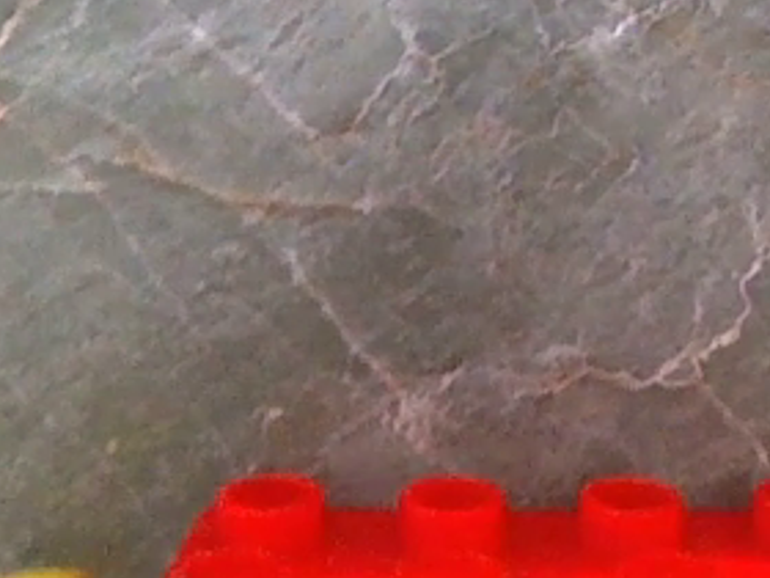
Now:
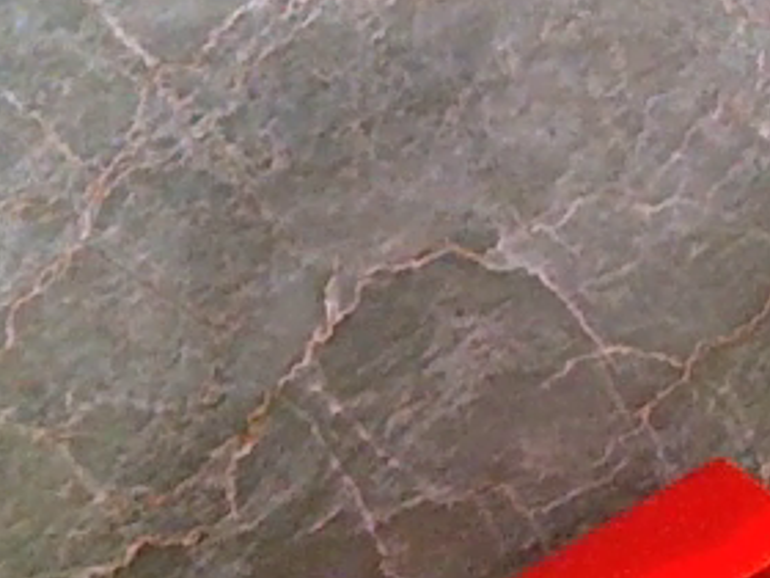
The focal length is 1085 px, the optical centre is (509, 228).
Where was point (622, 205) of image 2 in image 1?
out of view
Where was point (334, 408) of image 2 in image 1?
out of view
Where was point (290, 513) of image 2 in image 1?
out of view
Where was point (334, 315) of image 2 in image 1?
out of view
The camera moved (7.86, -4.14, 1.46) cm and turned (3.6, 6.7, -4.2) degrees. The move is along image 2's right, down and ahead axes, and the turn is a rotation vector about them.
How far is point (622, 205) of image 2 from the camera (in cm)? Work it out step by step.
Match in image 1: out of view, so can't triangulate
Depth ≈ 9.8 cm
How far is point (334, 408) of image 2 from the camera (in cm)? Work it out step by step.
Match in image 1: out of view, so can't triangulate
Depth ≈ 9.5 cm
